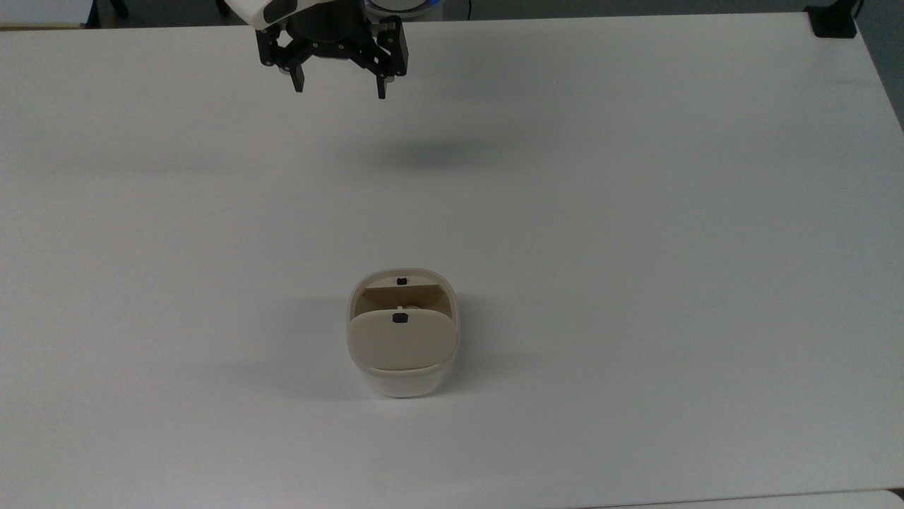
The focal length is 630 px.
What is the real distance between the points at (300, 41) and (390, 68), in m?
0.095
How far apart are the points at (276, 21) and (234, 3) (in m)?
0.113
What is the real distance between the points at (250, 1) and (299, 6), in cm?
4.2
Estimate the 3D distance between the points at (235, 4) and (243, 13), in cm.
1.1
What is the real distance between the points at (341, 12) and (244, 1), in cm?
9.2
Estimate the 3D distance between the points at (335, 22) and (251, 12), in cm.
8.9
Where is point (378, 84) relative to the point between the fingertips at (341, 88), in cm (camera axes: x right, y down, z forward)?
4.5, 0.3, -2.8
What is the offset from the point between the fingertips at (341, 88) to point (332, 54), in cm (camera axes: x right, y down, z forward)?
0.2, -1.6, -6.7
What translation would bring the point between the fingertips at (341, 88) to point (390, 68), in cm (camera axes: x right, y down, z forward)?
6.0, -0.8, -4.5
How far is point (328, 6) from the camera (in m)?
0.555
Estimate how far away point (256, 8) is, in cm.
50.6
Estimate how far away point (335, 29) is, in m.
0.582
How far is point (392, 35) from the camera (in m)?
0.616
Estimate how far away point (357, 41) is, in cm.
62.7
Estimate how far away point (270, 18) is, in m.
0.523
